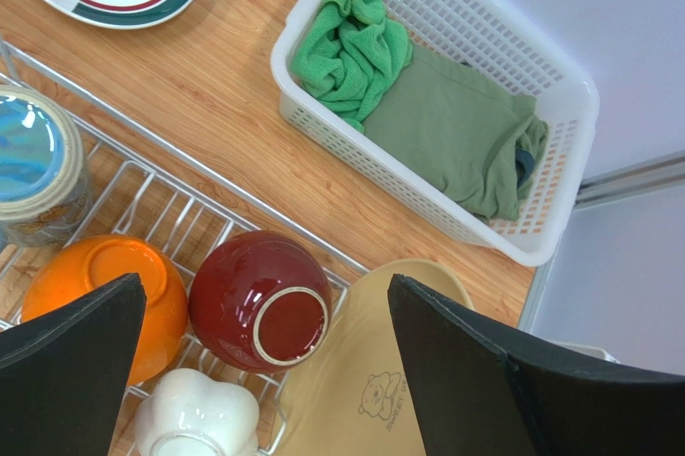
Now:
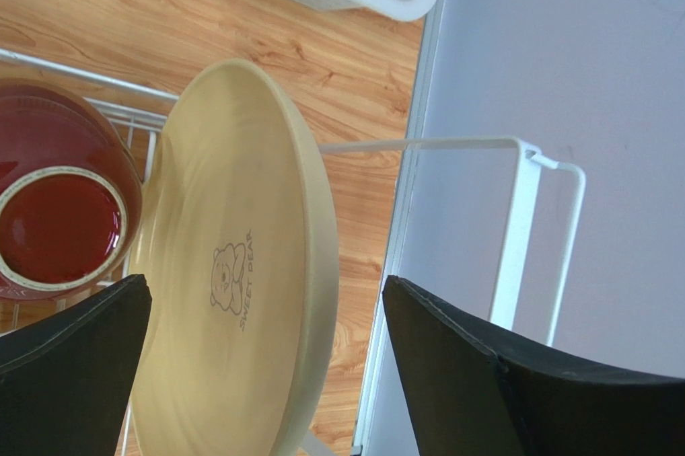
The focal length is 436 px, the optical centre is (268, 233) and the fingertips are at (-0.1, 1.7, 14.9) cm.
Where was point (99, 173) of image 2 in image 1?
[321, 296]
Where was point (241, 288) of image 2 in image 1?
[392, 402]
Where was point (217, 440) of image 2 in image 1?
out of view
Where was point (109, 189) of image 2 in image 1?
[323, 308]
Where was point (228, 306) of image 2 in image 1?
[376, 414]
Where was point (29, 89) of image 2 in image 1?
[285, 241]
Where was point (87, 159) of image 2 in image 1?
[315, 286]
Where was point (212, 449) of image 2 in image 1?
out of view
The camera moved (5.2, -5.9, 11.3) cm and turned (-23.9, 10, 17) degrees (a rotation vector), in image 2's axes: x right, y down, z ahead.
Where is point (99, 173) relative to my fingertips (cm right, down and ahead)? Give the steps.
Same point in image 1: (321, 296)
Lens distortion: small
Without the rotation = (321, 296) rotated by (23.9, -10, -17) degrees = (234, 106)
Disparity in x = 234 − 99 = 135 px
Pixels from centre = 234 − 268 = -34 px
Depth = (focal length × move right − pixels from centre × move ahead) ÷ disparity = (436 × 5.2 − (-34) × 11.3) ÷ 135 = (2267.2 − (-384.2)) ÷ 135 = 2651.4 ÷ 135 = 19.6 cm
Right of the camera = (x − centre x) × depth ÷ focal length = (99 − 268) × 19.6 ÷ 436 = -7.6 cm
Down from the camera = (y − centre y) × depth ÷ focal length = (173 − 233) × 19.6 ÷ 436 = -2.7 cm
From the fingertips = (right, down, depth) − fingertips = (-7.6, -2.7, 19.6) − (-0.1, 1.7, 14.9) = (-7.5, -4.4, 4.7) cm
Would the fingertips close on that exact spot? no
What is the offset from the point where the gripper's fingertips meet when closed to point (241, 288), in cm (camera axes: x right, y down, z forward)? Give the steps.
Same point in image 1: (392, 402)
Lens distortion: small
Without the rotation = (392, 402) rotated by (23.9, -10, -17) degrees = (323, 184)
Disparity in y = 184 − 288 = -104 px
Pixels from centre = 184 − 233 = -49 px
Depth = (focal length × move down − pixels from centre × move ahead) ÷ disparity = (436 × (-5.9) − (-49) × 11.3) ÷ (-104) = (-2572.4 − (-553.7)) ÷ (-104) = -2018.7 ÷ (-104) = 19.4 cm
Right of the camera = (x − centre x) × depth ÷ focal length = (241 − 268) × 19.4 ÷ 436 = -1.2 cm
Down from the camera = (y − centre y) × depth ÷ focal length = (288 − 233) × 19.4 ÷ 436 = 2.4 cm
From the fingertips = (right, down, depth) − fingertips = (-1.2, 2.4, 19.4) − (-0.1, 1.7, 14.9) = (-1.1, 0.7, 4.5) cm
Would the fingertips close on that exact spot? no
